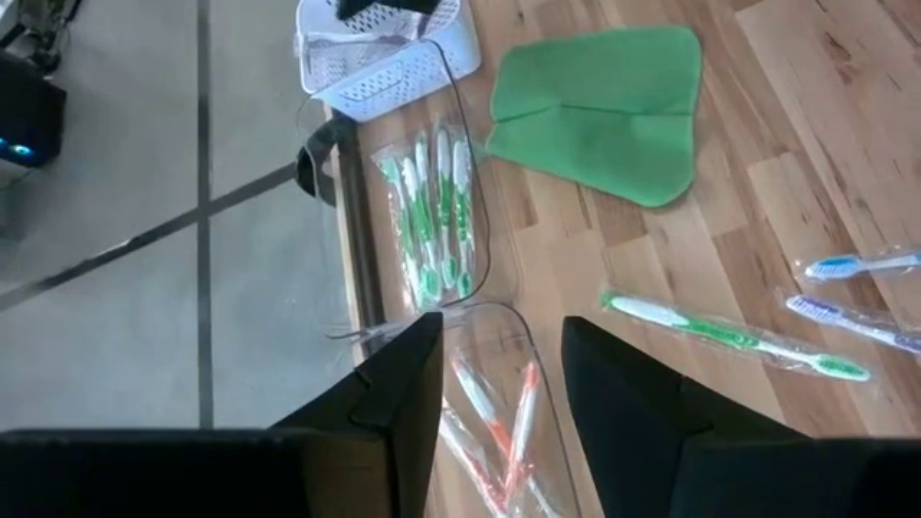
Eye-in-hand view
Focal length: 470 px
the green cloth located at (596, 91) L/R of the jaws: right
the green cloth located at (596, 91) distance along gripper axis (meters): 0.375
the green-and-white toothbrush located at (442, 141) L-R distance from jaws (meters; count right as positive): -0.034
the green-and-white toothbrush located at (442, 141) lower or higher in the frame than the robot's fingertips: higher
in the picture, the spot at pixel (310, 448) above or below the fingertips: below
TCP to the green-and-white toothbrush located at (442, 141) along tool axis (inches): 16.4
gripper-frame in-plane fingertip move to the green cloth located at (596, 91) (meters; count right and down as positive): [0.115, -0.058]
